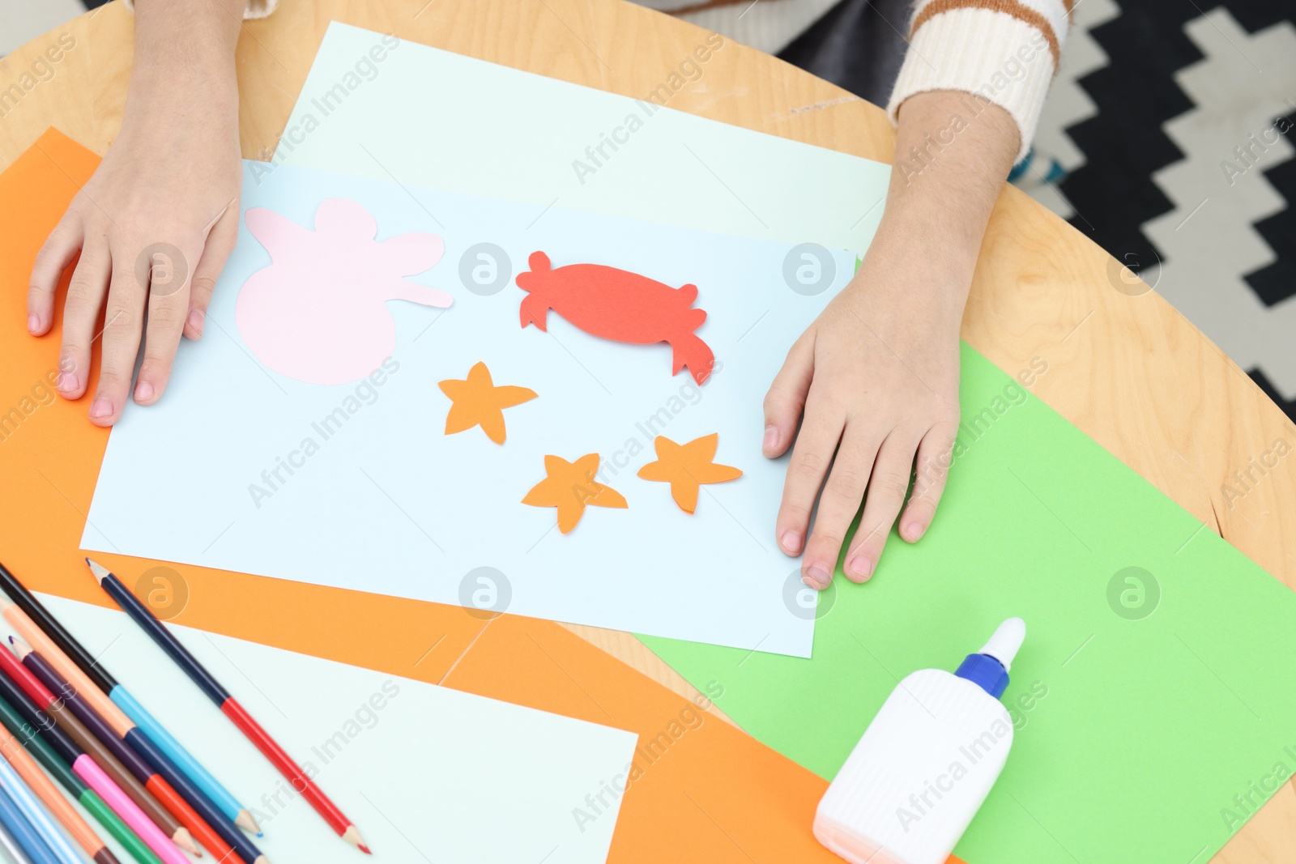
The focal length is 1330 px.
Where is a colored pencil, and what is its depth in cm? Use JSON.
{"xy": [228, 706], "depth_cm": 50.0}
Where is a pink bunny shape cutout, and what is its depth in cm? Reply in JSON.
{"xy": [330, 291], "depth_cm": 59.0}
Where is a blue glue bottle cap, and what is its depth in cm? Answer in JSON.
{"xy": [995, 658], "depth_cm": 50.5}
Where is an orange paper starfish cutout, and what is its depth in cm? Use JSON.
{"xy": [687, 468], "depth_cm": 56.3}
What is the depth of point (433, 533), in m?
0.539
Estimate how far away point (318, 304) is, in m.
0.587
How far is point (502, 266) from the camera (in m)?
0.602
